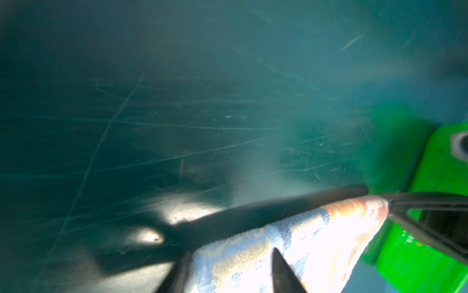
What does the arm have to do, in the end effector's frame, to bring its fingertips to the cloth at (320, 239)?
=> Right 3.2 in; down 1.8 in; forward 1.5 in
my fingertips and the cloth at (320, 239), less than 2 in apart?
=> No
